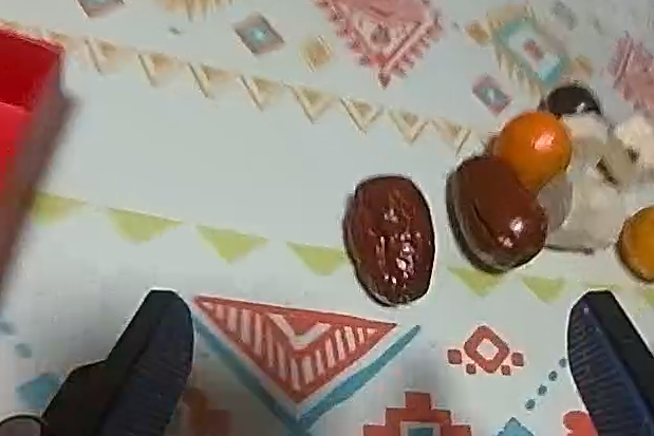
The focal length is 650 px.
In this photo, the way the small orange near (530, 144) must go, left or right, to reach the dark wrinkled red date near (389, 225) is left.
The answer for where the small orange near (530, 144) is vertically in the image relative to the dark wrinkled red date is up.
